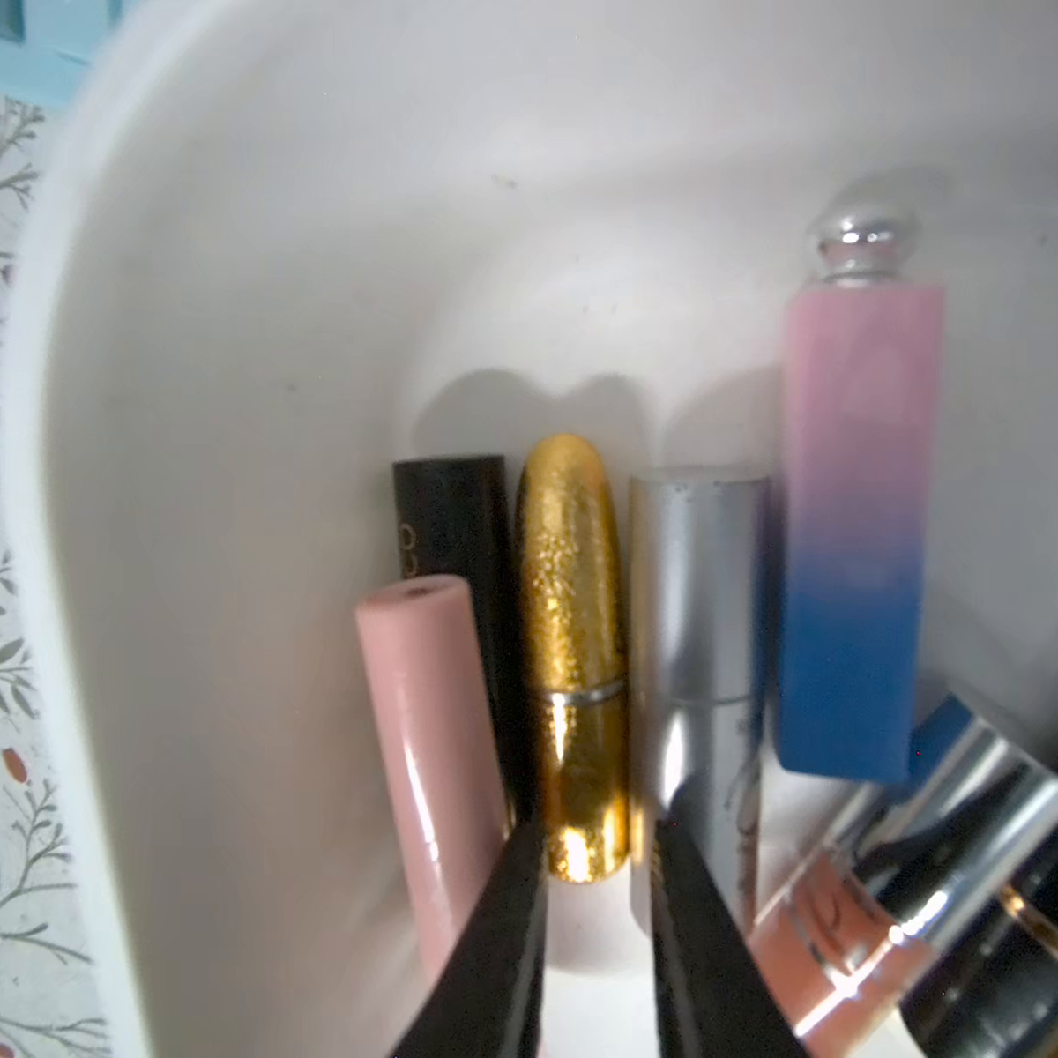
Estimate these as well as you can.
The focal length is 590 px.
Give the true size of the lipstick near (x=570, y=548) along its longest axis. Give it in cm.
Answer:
I'd guess 7.2cm.
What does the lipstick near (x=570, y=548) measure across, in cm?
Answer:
About 1.6cm across.
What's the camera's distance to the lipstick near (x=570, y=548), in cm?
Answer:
Roughly 9.6cm.
